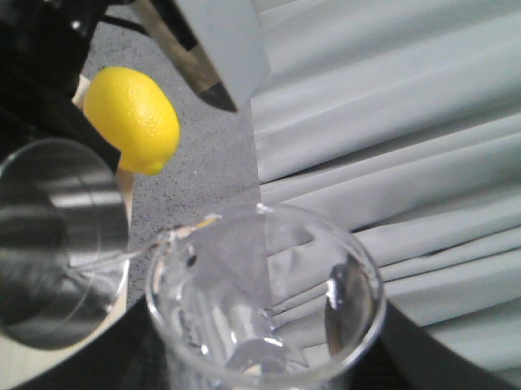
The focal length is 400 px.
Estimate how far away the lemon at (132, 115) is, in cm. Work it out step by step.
Actual span: about 8.3 cm
Endpoints: (102, 70), (164, 164)
Apparent span = sqrt((164 - 102)^2 + (164 - 70)^2) = 113 px
Distance from the camera = focal length * actual span / apparent span = 400 * 8.3 / 113 = 29.4 cm
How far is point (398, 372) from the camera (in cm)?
6.5
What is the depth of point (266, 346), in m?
0.107
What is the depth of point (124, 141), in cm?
29.0
